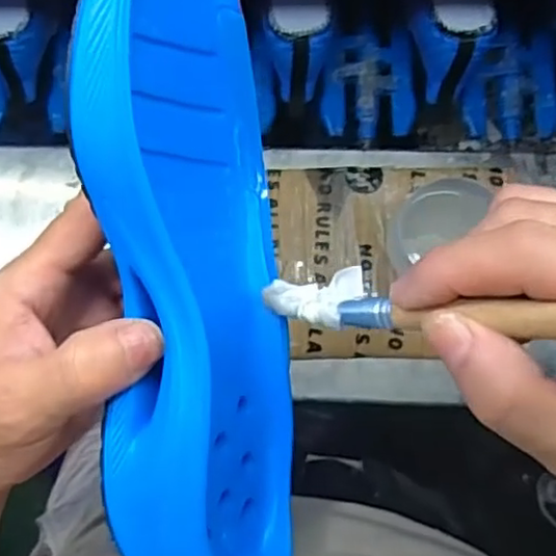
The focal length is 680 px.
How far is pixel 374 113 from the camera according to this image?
0.710 metres

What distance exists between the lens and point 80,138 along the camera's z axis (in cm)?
21.4

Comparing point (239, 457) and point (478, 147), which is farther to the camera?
point (478, 147)

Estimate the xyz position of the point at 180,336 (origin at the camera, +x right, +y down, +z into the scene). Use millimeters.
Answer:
(-33, 19, 227)

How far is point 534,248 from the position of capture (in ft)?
0.640

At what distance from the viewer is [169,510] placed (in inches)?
9.02

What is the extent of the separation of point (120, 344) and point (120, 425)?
0.031 m

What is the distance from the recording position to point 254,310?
0.920 feet

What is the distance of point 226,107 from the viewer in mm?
281

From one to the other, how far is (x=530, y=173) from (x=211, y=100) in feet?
1.590

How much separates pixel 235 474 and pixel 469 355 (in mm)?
106

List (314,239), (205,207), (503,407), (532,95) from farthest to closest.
(532,95) → (314,239) → (205,207) → (503,407)

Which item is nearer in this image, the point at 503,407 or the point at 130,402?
the point at 503,407

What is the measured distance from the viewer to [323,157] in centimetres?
67.6

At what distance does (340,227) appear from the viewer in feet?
2.164

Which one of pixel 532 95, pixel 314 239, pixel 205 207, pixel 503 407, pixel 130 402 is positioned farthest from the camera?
pixel 532 95

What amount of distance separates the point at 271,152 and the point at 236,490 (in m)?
0.461

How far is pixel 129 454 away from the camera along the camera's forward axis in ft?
0.763

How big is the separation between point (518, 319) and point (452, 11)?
514mm

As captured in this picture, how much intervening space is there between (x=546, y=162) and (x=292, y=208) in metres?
0.243

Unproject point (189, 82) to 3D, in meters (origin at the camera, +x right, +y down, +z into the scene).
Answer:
(-0.034, -0.075, 0.256)

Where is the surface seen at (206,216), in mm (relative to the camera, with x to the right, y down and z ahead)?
(-29, -24, 266)

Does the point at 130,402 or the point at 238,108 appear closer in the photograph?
the point at 130,402
